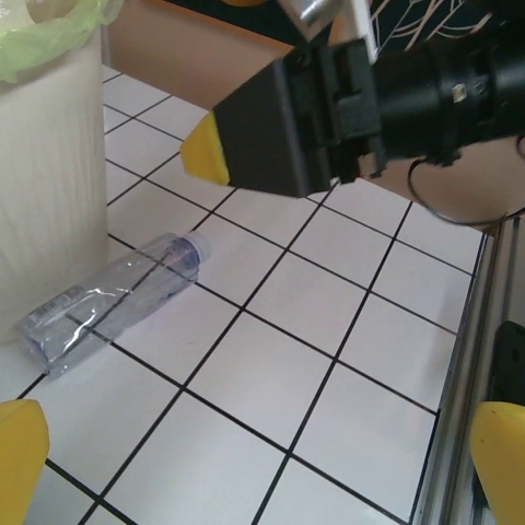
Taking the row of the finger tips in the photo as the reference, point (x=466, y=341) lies above it.
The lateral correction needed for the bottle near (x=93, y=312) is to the left.
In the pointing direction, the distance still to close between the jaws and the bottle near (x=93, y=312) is 9.7 inches.
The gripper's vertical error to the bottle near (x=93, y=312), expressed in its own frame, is 5.1 inches down.
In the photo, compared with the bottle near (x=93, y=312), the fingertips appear lower.
